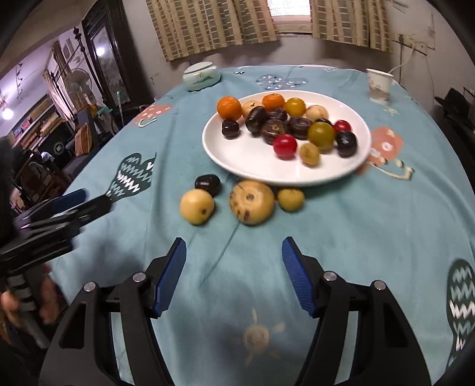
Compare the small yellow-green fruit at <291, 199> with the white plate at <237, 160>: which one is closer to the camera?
Going with the small yellow-green fruit.
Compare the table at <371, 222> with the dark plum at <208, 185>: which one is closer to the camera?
Going with the table.
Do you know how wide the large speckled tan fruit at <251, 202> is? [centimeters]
4.6 centimeters wide.
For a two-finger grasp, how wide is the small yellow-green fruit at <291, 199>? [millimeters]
Something like 28 millimeters.
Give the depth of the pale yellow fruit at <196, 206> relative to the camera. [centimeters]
Close to 19.0 centimeters.
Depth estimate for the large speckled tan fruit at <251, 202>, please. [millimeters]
Close to 176 millimeters.
